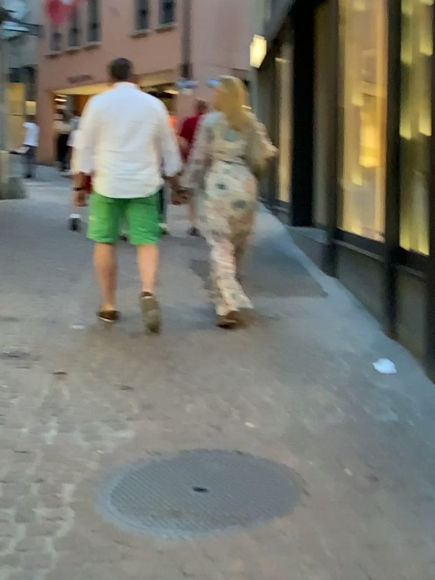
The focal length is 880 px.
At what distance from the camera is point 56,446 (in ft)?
11.6

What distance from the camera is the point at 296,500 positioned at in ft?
9.90

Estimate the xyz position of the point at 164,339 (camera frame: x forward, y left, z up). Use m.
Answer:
(5.01, 0.30, -0.27)

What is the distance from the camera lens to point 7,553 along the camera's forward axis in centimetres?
272

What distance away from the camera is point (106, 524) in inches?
113

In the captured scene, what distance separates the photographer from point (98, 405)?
13.1 feet

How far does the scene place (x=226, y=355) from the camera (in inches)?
184

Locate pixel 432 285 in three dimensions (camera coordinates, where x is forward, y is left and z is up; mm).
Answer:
(4304, -1045, 23)

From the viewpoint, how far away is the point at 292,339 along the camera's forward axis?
4.93 metres

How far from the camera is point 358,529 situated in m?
2.80

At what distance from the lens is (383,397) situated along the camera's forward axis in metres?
4.03
